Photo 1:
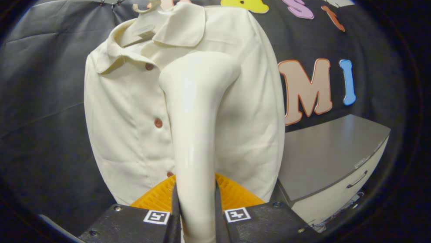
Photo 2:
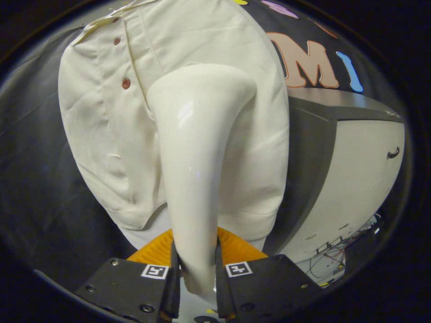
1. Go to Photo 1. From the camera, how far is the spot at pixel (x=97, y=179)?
About 329 millimeters
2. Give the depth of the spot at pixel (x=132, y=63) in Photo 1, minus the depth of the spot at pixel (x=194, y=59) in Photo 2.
66 millimeters
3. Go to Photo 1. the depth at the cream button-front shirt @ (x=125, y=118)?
About 208 millimeters
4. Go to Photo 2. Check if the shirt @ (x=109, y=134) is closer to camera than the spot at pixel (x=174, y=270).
No
